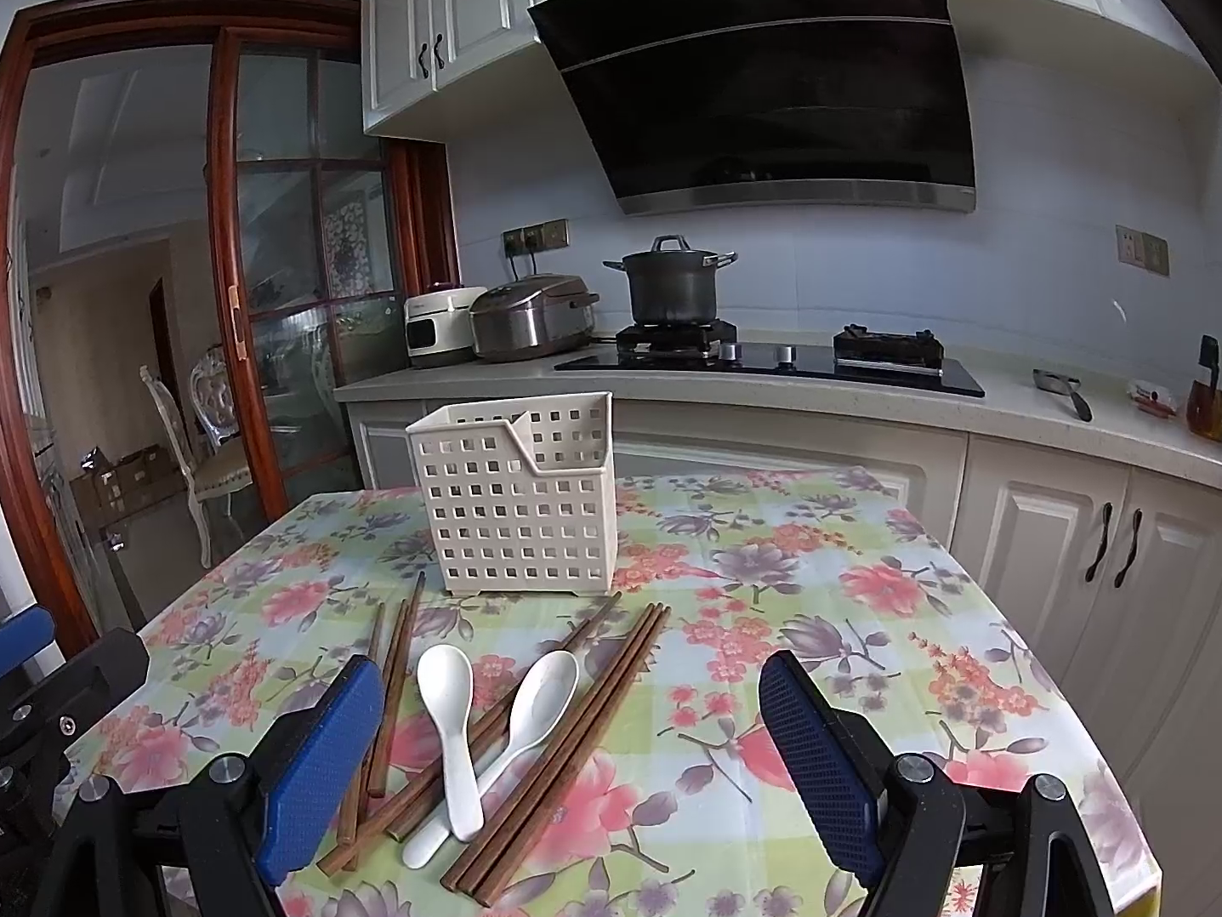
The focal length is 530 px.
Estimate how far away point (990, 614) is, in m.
0.32
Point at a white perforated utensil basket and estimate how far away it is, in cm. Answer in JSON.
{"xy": [514, 478], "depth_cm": 38.6}
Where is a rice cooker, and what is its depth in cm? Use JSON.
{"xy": [439, 332], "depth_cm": 139.6}
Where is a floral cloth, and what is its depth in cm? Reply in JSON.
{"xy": [679, 900], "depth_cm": 18.4}
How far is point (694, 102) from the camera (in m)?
0.88
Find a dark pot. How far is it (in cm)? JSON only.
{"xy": [670, 281], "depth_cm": 98.3}
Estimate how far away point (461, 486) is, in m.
0.40
